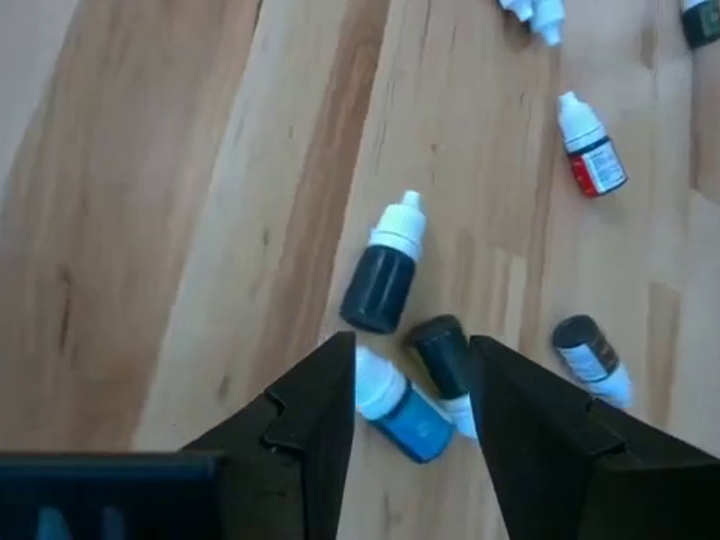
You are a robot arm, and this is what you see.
Prompt: In the camera image, is the white cap near [399, 228] up or down from the blue bottle?
(A) up
(B) down
Response: (A)

Prompt: Would a 0.5 in forward shift leave the gripper's fingertips short of the blue bottle?
(A) Yes
(B) No
Response: (A)

